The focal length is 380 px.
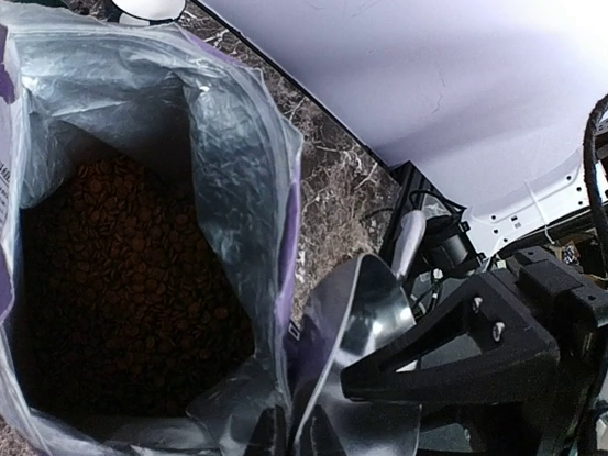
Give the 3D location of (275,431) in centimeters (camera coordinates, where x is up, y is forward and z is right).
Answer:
(-4.6, 7.7, -0.6)

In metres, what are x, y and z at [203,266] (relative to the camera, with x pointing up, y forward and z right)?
(-0.026, 0.244, -0.066)

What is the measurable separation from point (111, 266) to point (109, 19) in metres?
0.373

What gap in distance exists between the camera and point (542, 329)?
4.20 inches

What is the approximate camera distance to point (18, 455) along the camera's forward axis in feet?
0.754

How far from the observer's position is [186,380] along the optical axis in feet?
0.741

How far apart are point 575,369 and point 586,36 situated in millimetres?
545

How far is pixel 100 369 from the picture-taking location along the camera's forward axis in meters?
0.211

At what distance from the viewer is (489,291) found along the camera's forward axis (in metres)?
0.137

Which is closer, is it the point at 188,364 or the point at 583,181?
the point at 188,364

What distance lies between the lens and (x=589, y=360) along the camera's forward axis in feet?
0.337

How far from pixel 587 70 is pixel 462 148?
275 mm

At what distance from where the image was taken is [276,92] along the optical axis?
566 millimetres

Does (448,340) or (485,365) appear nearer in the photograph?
(485,365)

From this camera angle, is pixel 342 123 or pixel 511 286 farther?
pixel 342 123

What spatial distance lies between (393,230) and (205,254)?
42.5 centimetres

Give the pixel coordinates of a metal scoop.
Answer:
(366, 308)

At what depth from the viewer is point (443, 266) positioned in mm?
493
